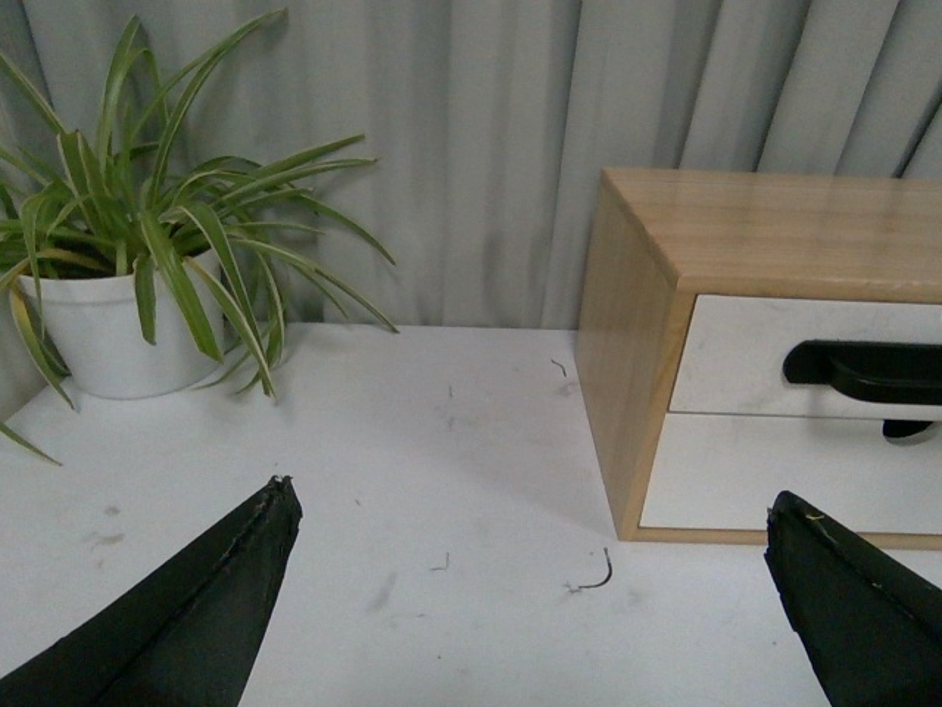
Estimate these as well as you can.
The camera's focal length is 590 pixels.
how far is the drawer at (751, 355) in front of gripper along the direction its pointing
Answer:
221 mm
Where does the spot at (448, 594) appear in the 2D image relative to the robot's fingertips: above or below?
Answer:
below
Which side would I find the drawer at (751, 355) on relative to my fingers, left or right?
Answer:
right
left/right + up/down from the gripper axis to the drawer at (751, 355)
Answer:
right: 156 mm; down: 99 mm
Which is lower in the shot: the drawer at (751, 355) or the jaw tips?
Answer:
the jaw tips
